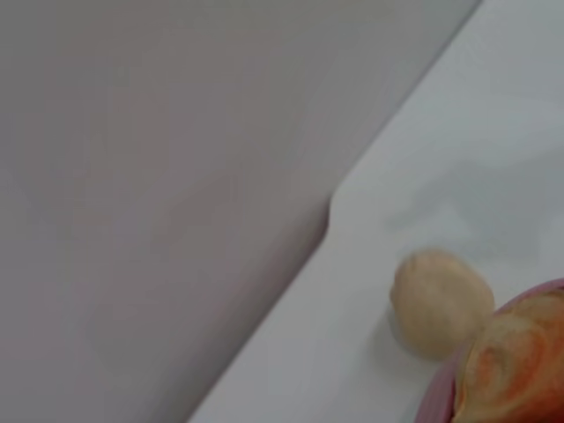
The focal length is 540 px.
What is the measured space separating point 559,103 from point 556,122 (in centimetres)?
2.3

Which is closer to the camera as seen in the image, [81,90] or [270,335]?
[81,90]

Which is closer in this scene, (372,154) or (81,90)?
(81,90)

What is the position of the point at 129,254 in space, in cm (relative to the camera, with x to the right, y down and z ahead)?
(-9.2, 2.5, 33.8)

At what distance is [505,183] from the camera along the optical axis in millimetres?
407

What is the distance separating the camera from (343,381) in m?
0.35

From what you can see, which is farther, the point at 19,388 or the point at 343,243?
the point at 343,243

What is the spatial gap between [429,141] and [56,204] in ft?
1.02

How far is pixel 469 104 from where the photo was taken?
1.571 ft

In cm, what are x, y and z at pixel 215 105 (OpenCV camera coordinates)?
(-4.0, -7.2, 35.5)

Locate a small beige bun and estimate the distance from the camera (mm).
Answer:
(441, 302), 309 mm

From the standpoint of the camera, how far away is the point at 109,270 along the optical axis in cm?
33.1

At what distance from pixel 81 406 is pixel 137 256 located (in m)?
0.10

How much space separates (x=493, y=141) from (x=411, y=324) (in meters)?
0.20

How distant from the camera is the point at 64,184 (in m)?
0.30

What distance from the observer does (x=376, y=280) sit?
0.40 m

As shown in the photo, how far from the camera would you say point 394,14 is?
0.47 meters

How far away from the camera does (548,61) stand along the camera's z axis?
0.47 meters
